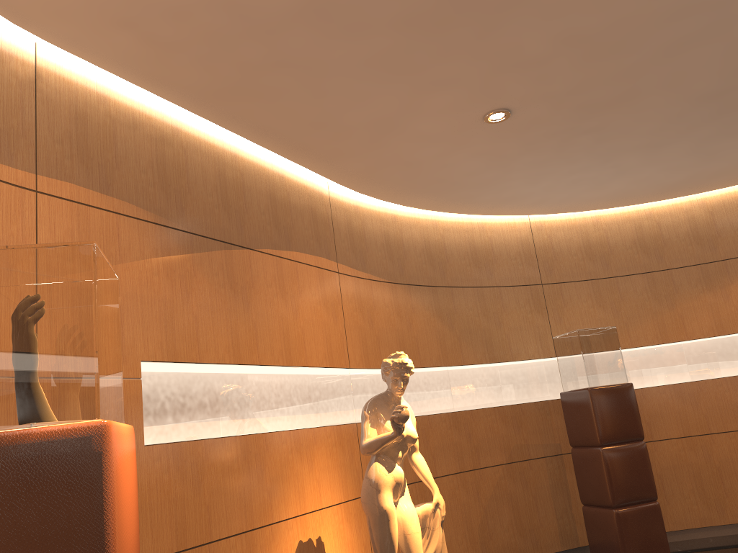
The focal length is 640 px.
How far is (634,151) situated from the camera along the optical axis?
5222 mm

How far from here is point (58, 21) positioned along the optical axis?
2.84 meters

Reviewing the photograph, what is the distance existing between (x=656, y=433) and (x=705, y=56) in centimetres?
381

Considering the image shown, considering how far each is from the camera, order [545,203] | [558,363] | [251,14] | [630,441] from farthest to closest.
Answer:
[545,203], [558,363], [630,441], [251,14]

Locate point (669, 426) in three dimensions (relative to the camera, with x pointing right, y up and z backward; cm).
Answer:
(295, -147, -626)

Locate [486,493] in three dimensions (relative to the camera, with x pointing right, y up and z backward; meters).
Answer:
(1.04, -1.91, -5.62)

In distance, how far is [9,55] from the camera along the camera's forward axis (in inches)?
113

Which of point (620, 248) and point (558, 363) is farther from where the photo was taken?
point (620, 248)

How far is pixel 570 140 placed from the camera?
4.84 meters

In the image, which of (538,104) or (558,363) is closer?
(538,104)

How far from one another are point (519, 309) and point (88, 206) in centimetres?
438

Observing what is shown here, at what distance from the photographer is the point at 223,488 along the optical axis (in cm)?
341

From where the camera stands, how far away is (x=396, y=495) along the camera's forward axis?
12.5 feet

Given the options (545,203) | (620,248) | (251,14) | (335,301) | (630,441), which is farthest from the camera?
(620,248)

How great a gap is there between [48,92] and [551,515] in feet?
17.3

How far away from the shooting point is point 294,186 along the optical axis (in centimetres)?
470

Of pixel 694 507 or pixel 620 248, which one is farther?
pixel 620 248

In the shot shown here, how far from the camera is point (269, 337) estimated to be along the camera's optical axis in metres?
4.05

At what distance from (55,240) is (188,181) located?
1.00 m

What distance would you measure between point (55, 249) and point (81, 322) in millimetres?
221

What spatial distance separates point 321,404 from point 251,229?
128 cm

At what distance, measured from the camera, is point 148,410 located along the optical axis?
3.11 meters

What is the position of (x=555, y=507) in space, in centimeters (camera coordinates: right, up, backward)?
(172, -214, -591)
